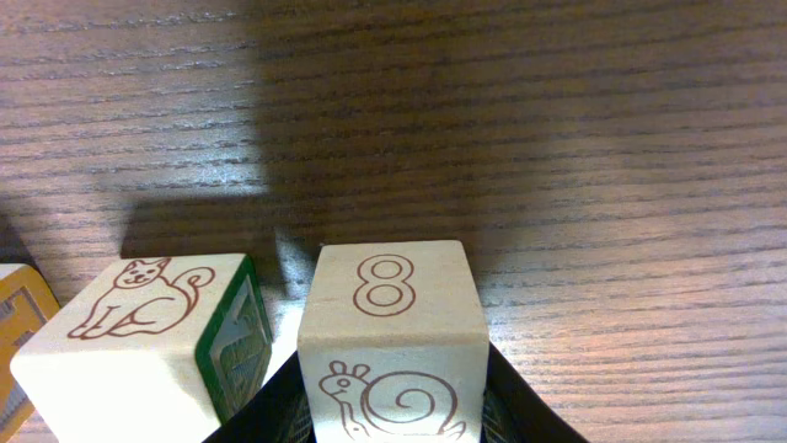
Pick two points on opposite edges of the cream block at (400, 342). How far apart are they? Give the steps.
Actual size ≈ 3.1 cm
Endpoints: (298, 342), (487, 342)
Size in pixels = 487 - 298 = 189 px
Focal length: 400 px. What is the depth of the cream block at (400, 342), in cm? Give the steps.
Depth = focal length * actual size / size in pixels = 400 * 3.1 / 189 = 6.6 cm
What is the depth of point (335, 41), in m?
0.069
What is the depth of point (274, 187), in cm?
8.1
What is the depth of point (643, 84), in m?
0.073
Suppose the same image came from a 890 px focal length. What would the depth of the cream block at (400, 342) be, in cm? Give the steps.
Depth = focal length * actual size / size in pixels = 890 * 3.1 / 189 = 14.6 cm
